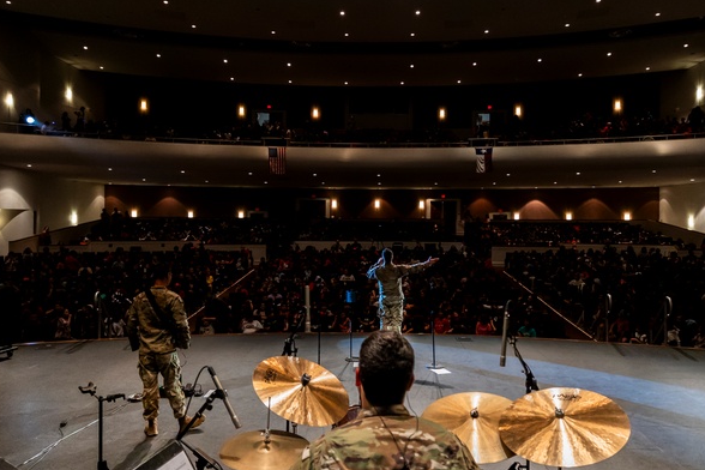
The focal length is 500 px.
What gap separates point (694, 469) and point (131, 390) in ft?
20.6

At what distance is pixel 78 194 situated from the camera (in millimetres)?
23279

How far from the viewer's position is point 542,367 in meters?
7.41

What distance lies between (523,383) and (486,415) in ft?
14.9

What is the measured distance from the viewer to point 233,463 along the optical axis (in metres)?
2.56

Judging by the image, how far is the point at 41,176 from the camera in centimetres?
2017

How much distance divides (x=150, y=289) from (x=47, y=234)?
1672 cm

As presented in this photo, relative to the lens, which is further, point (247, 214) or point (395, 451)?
point (247, 214)

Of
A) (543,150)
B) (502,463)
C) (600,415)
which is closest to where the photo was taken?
(600,415)

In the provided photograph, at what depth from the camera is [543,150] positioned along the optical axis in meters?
18.3

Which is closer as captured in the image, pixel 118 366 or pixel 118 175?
pixel 118 366

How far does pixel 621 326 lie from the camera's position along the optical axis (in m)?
9.91

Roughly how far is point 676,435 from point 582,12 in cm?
1479

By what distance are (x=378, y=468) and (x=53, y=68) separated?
23773 mm

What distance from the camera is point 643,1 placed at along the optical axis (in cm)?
1471

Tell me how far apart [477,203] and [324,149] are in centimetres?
1062

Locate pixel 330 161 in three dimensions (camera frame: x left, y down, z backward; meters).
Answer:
(0.83, -2.86, -19.26)

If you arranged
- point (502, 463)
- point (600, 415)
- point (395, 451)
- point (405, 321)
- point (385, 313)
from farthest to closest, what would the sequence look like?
point (405, 321)
point (385, 313)
point (502, 463)
point (600, 415)
point (395, 451)

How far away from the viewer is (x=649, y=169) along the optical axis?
18006mm

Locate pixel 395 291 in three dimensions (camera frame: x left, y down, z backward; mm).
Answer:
(-649, 849, -7519)

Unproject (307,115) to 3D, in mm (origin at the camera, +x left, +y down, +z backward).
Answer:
(2289, -6178, -25738)

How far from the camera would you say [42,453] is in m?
4.79

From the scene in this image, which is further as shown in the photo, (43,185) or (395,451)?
(43,185)
